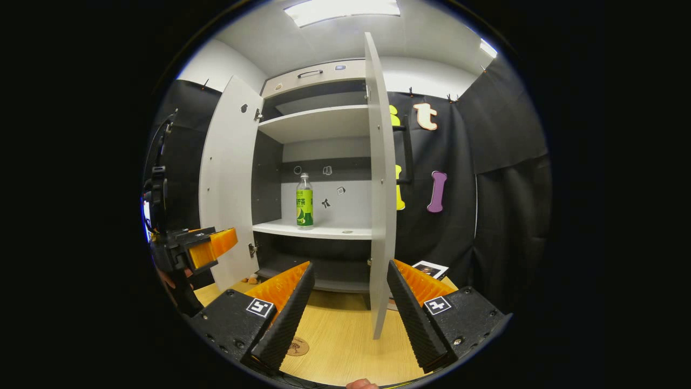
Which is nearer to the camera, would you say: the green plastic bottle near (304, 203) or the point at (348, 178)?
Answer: The green plastic bottle near (304, 203).
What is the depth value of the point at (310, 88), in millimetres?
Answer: 450 millimetres.
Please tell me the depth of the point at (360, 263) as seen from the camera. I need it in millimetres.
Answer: 680 millimetres.
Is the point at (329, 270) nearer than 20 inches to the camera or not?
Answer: Nope.
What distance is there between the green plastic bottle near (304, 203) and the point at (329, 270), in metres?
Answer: 0.317 metres.
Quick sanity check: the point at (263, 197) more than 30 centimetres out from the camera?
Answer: Yep.
